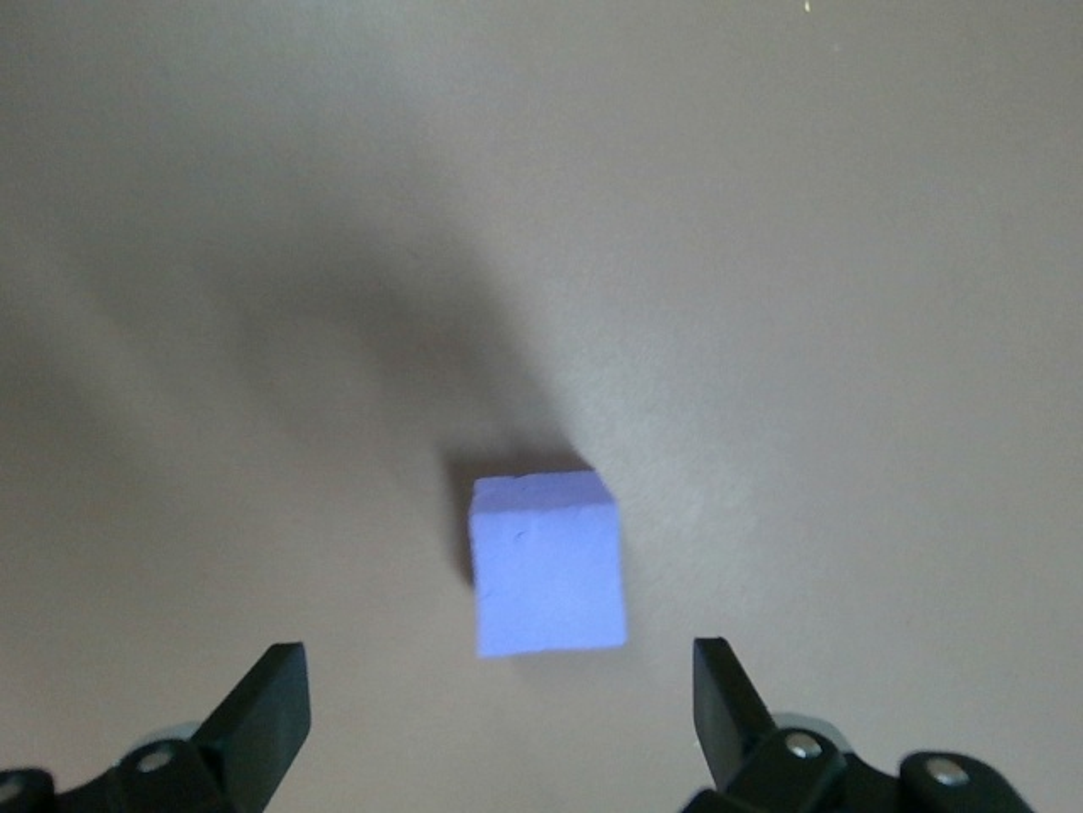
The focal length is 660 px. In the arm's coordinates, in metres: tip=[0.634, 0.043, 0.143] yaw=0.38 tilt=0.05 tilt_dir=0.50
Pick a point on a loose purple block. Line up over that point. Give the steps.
Loose purple block: at (545, 564)
Spot straight below the gripper: (504, 536)
Offset right in the picture ≈ 0.017 m
Offset up in the picture ≈ -0.012 m
Picture right, in the arm's axes = (cos(yaw), sin(yaw)) = (cos(0.38), sin(0.38)) = (0.929, 0.371)
Picture up, in the arm's axes = (-sin(yaw), cos(yaw)) = (-0.371, 0.929)
Move = offset right × picture right + offset up × picture up = 0.017 × (0.929, 0.371) + (-0.012) × (-0.371, 0.929) = (0.020, -0.005) m
Goal = tip + move = (0.634, 0.043) + (0.020, -0.005) = (0.654, 0.038) m
Distance to move = √(0.020² + (-0.005)²) = 0.021 m
Lined up to begin with (within 0.02 m)? 0.021 ≥ 0.02, so no
